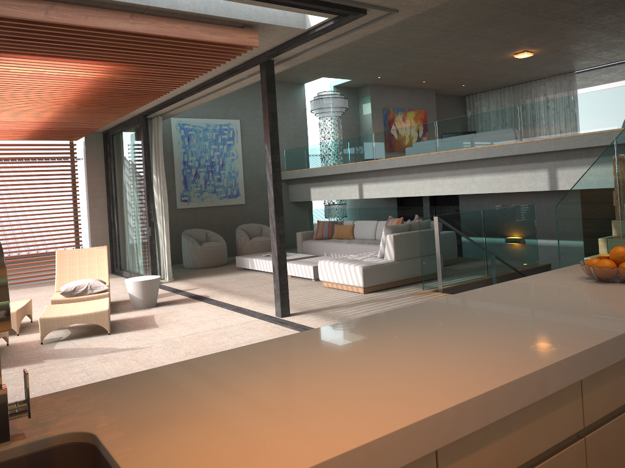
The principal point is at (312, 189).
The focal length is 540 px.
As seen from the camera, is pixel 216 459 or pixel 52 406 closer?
pixel 216 459

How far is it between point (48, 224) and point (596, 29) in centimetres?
1388

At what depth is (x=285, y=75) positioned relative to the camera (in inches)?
517

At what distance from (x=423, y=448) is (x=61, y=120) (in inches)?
330

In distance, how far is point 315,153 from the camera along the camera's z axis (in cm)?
1271

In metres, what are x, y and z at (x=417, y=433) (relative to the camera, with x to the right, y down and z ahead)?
(0.22, 0.52, 1.14)

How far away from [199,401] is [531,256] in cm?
828

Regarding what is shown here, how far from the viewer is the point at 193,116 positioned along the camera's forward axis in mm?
12452

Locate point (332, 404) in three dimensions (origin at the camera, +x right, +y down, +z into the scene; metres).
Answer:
(0.05, 0.50, 1.25)

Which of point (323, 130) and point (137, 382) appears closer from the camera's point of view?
point (137, 382)

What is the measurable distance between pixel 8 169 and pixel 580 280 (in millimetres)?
18424

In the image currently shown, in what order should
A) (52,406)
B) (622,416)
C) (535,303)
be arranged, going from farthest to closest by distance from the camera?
(535,303)
(622,416)
(52,406)

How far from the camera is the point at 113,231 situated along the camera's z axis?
1120 cm

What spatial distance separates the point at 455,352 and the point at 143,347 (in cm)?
443

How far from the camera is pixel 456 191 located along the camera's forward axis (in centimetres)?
949

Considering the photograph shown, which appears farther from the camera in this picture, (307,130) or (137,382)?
(307,130)

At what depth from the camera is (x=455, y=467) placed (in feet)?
4.02

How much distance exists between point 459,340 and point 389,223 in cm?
815

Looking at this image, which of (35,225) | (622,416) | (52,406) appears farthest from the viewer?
(35,225)

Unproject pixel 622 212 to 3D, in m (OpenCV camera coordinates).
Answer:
(3.50, 0.27, 6.08)

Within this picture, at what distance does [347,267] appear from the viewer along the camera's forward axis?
7355 millimetres

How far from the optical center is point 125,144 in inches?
398

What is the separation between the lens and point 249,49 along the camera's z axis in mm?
4990
